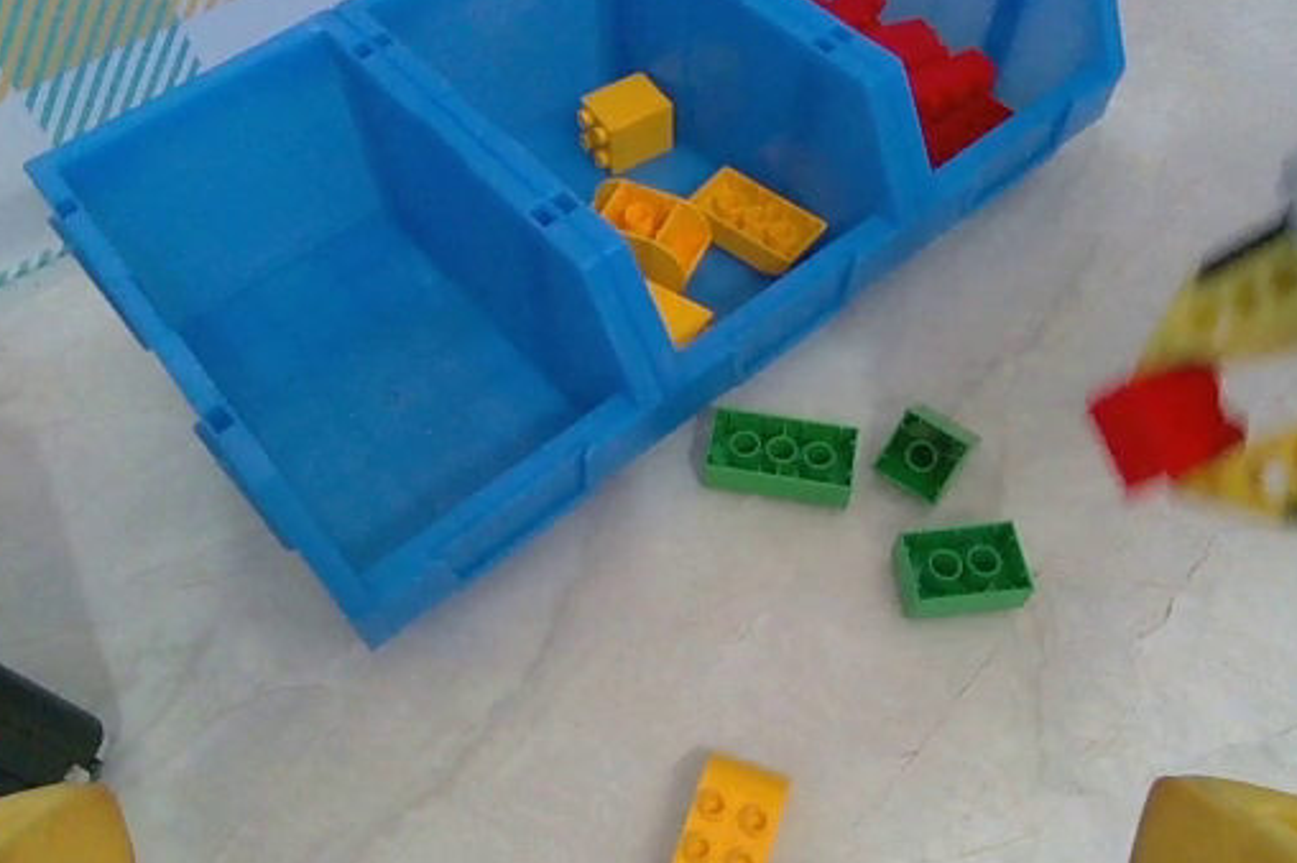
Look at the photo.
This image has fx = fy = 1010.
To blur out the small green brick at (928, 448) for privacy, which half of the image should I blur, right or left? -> Right.
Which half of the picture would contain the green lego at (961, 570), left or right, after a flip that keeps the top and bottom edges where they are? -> Left.
